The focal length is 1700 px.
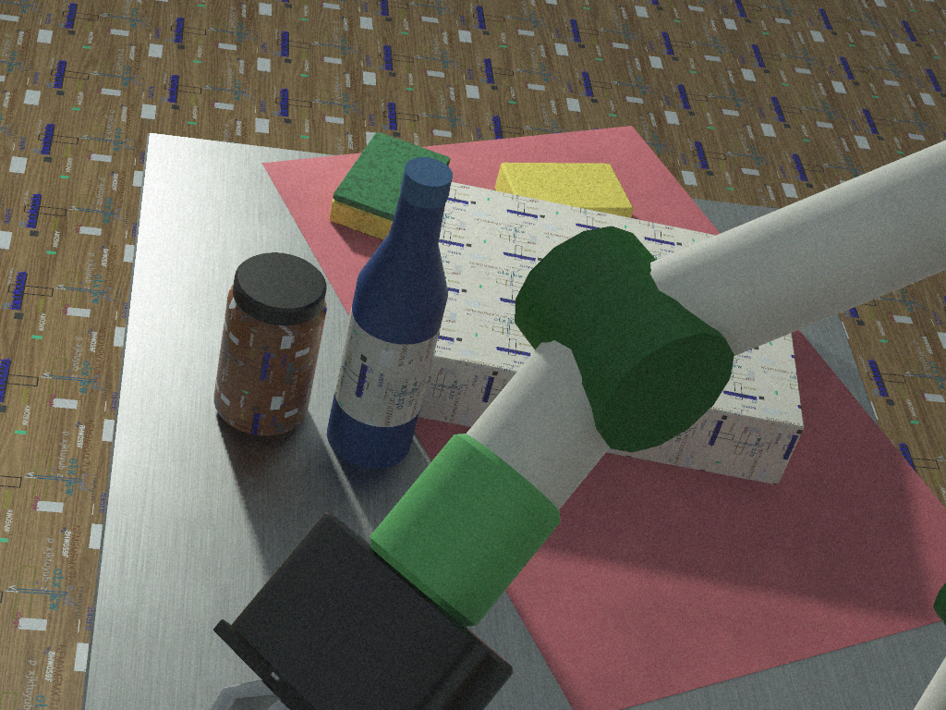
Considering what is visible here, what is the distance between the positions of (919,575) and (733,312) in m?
0.61

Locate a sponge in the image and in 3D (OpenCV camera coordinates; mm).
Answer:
[375,185], at (-78, -136, 1366)

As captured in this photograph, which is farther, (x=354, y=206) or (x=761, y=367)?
(x=354, y=206)

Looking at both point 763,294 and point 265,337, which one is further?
point 265,337

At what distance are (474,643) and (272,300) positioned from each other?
50.7 cm

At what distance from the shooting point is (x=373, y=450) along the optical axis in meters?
1.16

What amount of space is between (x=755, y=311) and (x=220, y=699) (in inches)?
10.24

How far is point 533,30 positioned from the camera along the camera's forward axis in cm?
347.4

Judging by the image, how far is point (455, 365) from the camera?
1180mm

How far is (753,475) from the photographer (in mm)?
1232

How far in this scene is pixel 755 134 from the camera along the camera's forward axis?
131.77 inches

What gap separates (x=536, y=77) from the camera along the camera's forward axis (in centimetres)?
334.2

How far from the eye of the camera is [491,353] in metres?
1.19

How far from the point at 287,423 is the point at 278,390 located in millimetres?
36

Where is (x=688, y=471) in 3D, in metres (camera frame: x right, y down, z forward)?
(0.156, 0.085, 1.229)

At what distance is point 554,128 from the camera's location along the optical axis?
10.560 feet

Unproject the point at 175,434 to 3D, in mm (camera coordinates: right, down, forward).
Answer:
(-203, 54, 1154)
